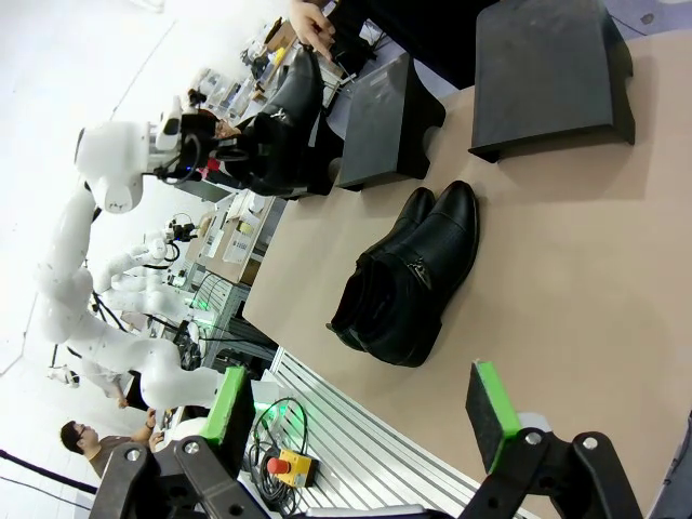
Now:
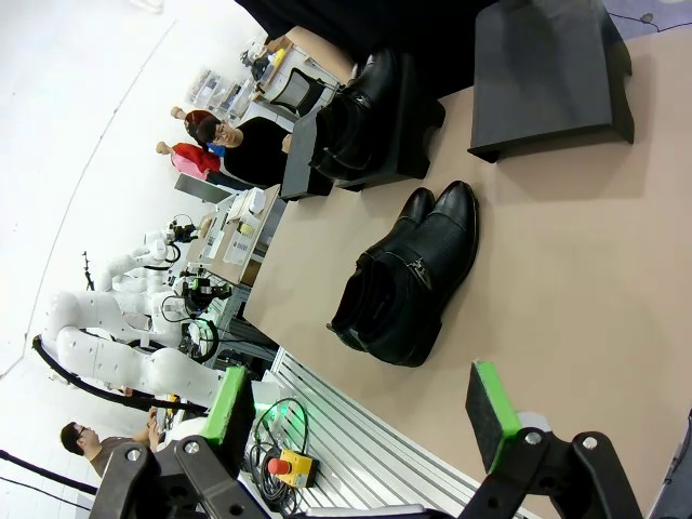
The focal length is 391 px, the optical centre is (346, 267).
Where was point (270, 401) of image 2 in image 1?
[270, 401]
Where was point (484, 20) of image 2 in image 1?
[486, 19]
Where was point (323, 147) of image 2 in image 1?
[324, 147]
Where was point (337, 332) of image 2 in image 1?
[337, 332]
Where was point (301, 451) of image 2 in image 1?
[300, 451]
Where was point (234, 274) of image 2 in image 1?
[233, 273]
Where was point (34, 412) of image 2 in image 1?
[33, 411]
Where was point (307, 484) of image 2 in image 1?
[306, 484]
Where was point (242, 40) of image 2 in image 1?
[242, 39]
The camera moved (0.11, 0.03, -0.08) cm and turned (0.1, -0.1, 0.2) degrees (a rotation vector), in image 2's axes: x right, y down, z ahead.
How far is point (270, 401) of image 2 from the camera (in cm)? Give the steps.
Match in image 1: (270, 401)
Lens distortion: too large to triangulate
Depth by eye ≈ 106.6 cm
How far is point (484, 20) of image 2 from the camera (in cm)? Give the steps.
Match in image 1: (486, 19)
Lens distortion: too large to triangulate
Depth by eye ≈ 48.0 cm
